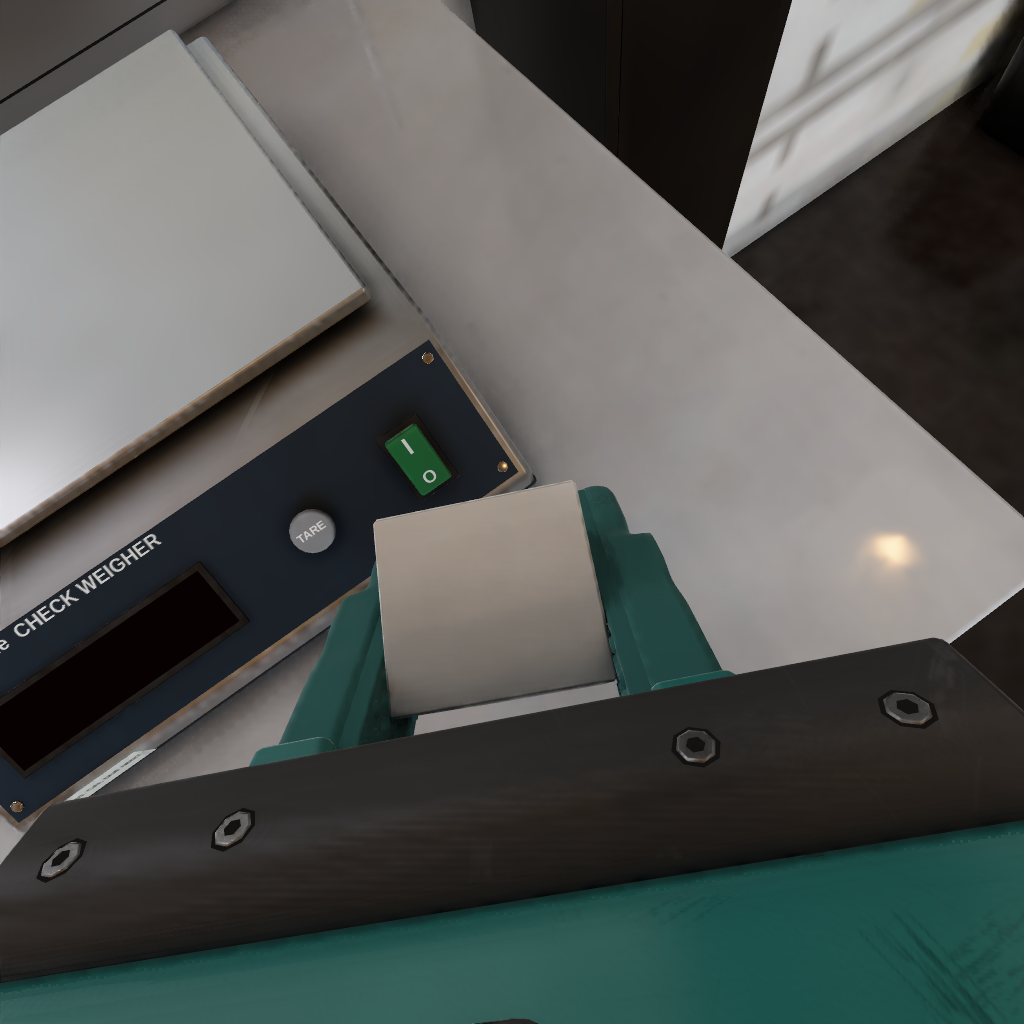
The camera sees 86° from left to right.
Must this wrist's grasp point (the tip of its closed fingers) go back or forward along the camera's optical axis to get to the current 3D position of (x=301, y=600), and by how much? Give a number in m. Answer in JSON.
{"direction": "forward", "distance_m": 0.093}

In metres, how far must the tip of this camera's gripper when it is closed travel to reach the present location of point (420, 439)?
0.096

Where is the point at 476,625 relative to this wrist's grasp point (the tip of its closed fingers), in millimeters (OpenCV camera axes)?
(-4, 13, -52)

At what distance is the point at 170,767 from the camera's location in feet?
0.852

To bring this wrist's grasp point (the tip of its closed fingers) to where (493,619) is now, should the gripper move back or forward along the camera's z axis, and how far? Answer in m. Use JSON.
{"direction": "back", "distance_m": 0.053}

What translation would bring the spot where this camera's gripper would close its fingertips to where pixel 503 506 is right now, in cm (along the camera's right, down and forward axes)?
(0.1, -0.9, -4.6)

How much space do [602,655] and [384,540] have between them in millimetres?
47

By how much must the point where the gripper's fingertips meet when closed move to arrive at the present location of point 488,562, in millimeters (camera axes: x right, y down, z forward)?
(-2, 2, -49)

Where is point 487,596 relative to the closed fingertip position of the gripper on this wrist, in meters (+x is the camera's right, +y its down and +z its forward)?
(-0.002, 0.008, -0.051)

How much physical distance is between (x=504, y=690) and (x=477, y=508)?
0.034 metres

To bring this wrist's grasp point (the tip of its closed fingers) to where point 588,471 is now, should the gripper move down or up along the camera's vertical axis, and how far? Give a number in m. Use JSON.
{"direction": "up", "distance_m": 0.028}

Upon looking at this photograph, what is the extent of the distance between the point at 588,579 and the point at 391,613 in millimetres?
37

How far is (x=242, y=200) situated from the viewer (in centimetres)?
25.8

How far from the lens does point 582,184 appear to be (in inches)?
12.86

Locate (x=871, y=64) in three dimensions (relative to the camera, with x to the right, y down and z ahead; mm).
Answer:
(702, -874, 1070)

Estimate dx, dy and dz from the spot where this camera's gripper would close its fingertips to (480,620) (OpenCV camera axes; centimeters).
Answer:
(-0.3, 1.2, -5.2)

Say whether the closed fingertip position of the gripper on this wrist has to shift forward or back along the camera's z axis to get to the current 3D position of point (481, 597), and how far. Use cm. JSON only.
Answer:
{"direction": "back", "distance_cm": 5.1}

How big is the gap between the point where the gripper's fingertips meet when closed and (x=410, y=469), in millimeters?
96

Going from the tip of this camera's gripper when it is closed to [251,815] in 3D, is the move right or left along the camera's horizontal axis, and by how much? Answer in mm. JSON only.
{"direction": "left", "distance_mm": 27}

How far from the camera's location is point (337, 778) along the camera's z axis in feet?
0.206
